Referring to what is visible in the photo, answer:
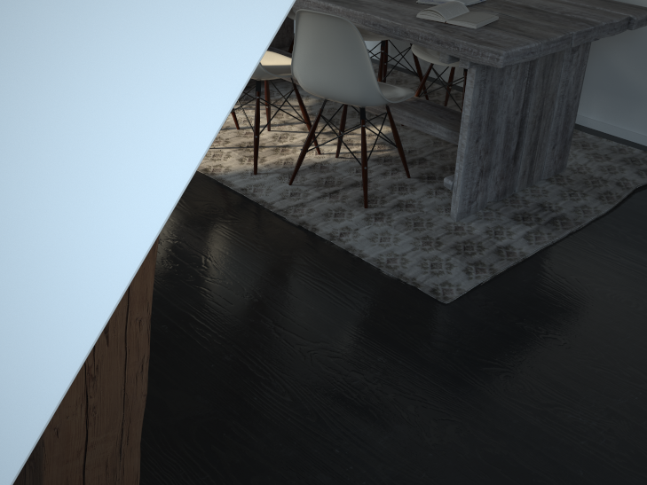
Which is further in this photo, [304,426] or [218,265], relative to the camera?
[218,265]

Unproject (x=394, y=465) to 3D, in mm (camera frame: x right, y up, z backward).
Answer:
(183, -575, -2017)

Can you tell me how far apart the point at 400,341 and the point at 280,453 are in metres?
0.62

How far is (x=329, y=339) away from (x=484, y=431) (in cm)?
59

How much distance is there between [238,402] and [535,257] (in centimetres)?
137

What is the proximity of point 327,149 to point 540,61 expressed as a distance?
3.68 ft

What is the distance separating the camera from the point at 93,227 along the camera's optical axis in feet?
0.93

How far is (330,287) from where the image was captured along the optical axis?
2757 mm

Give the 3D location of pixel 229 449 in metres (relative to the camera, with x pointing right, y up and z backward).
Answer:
(-0.24, -0.54, -2.05)

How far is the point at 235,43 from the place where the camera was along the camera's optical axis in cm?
30

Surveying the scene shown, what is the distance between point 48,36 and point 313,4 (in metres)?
3.10

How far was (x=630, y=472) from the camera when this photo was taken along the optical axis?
2.01 metres

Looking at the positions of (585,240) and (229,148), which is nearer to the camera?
(585,240)

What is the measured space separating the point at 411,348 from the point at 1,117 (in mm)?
2274

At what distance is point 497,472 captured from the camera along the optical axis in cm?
200

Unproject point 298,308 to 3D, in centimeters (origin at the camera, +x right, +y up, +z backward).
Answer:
(-8, -22, -264)

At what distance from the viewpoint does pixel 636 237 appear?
3.17m

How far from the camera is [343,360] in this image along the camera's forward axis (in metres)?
2.40

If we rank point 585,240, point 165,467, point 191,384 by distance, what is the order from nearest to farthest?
point 165,467 → point 191,384 → point 585,240

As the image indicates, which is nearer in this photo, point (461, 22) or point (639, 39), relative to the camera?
point (461, 22)

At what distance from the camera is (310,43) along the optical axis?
3079mm

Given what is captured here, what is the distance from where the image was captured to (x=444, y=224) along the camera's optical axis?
3.19m

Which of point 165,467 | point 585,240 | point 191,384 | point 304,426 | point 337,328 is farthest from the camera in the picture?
point 585,240
